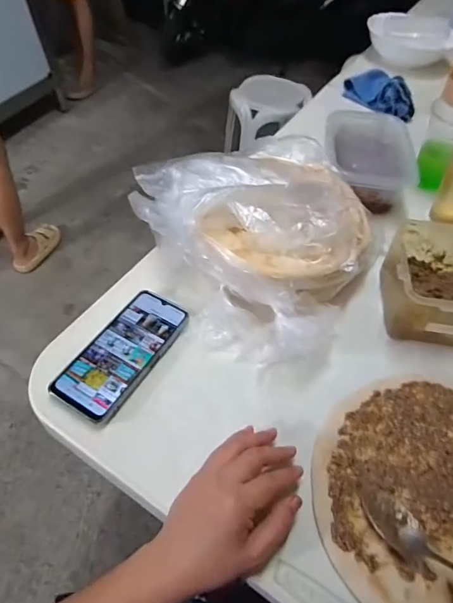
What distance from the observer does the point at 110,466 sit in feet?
1.241

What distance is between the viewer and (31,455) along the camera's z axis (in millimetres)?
1060

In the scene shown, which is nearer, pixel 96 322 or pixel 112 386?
pixel 112 386

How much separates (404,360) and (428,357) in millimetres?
34

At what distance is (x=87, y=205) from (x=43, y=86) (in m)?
0.887

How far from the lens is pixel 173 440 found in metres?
0.398

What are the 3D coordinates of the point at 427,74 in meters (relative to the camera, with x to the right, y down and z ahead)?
(0.500, -0.566, 0.946)

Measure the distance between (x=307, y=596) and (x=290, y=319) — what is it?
263 mm

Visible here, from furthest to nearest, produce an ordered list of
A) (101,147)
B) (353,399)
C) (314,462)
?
(101,147), (353,399), (314,462)

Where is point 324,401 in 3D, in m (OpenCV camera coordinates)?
(0.106, 0.108, 0.414)

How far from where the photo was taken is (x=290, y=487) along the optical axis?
1.122ft

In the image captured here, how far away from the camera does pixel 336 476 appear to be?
367mm

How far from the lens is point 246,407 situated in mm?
420

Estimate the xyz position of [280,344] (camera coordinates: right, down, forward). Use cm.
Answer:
(6.1, 4.9, 43.0)

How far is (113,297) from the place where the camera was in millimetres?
506

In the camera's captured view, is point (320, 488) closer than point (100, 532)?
Yes

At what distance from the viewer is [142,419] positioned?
412mm

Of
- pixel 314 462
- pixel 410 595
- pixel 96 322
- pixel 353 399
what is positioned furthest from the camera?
pixel 96 322

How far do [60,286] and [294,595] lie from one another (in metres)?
1.365

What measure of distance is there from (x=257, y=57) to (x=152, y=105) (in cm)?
80.1

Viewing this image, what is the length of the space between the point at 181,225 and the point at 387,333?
0.951 feet

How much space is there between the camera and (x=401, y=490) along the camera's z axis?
14.20 inches

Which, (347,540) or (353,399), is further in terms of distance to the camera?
(353,399)
